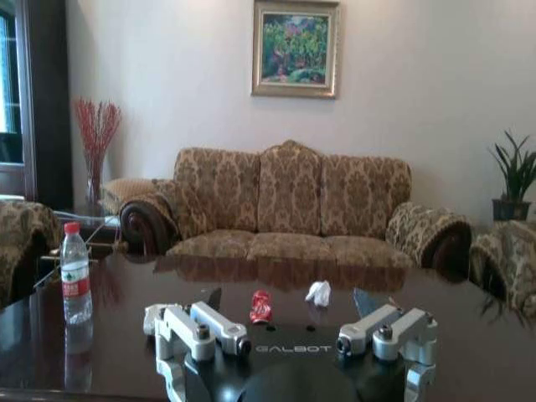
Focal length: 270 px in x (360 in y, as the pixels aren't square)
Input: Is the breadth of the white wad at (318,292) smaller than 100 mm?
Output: yes
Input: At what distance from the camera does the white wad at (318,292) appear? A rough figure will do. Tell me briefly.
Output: About 920 mm from the camera.
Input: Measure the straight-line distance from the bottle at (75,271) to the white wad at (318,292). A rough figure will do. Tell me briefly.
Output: Around 723 mm, point to point.
